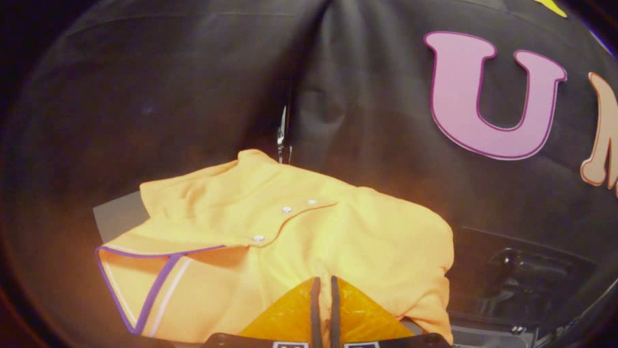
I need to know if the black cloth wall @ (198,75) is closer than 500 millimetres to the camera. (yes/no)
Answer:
yes
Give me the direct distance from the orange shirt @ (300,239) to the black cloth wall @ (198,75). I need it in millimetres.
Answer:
387 millimetres
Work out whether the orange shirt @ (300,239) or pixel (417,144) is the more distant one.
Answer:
pixel (417,144)
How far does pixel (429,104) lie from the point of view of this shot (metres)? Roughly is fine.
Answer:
0.41 metres
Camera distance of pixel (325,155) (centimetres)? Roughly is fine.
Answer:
56 centimetres
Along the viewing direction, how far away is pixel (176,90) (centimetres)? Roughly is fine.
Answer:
34 centimetres
